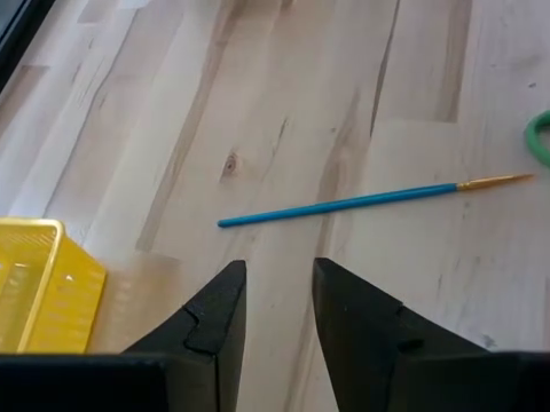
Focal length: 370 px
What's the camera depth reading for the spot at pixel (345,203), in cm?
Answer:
21.1 cm
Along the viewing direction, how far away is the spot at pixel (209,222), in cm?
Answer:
23.1 cm
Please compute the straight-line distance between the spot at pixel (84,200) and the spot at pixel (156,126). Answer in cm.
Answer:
7.7 cm
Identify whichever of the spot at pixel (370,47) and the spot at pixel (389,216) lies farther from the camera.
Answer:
the spot at pixel (370,47)
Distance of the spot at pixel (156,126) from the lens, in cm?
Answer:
27.5 cm
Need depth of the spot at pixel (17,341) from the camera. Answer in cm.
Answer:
22.7 cm
